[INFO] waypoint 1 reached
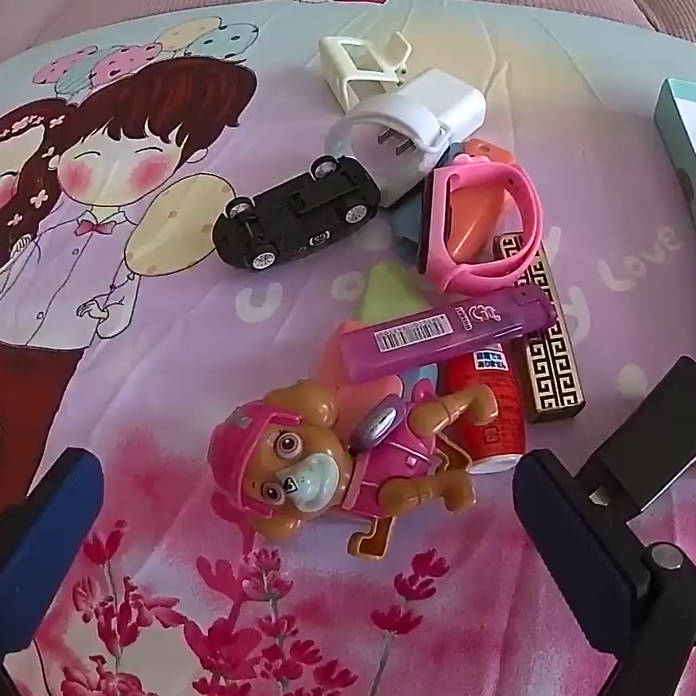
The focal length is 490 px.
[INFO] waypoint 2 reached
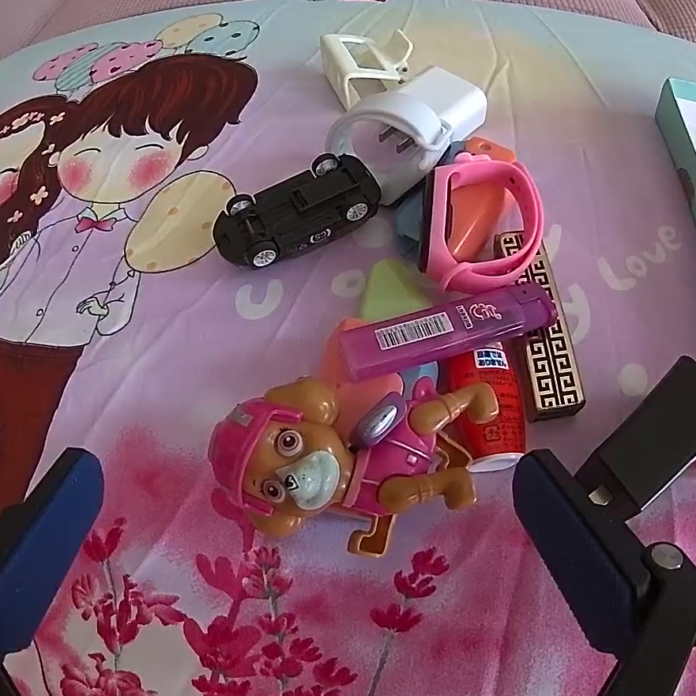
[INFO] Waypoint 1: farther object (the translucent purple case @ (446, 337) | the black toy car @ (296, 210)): The black toy car.
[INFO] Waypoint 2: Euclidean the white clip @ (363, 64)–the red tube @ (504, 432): 21 cm.
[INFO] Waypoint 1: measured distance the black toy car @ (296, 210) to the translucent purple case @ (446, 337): 9 cm.
